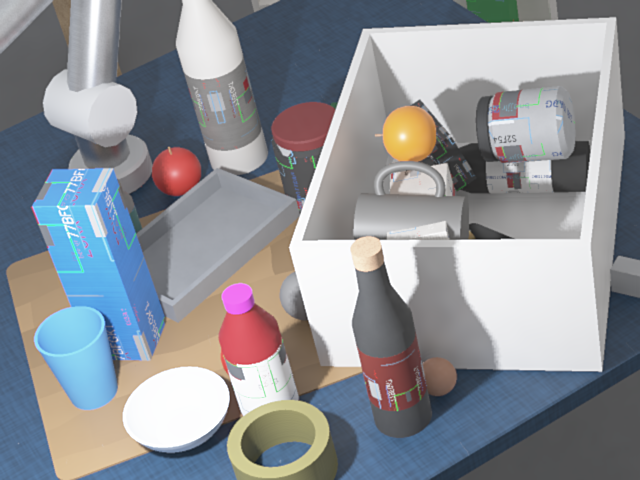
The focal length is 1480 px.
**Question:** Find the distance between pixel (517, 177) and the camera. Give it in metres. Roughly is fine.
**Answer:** Roughly 1.7 metres.

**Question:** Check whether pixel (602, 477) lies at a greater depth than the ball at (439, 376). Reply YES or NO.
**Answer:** YES.

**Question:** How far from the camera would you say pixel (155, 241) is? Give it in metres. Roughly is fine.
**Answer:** Roughly 1.8 metres.

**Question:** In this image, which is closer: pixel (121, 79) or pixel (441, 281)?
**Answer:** Pixel (441, 281).

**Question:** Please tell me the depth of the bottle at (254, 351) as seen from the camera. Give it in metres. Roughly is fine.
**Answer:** Roughly 1.5 metres.

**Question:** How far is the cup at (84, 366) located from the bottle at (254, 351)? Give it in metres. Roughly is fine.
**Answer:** Roughly 0.2 metres.

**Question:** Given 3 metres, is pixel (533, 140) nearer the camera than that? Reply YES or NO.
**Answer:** YES.

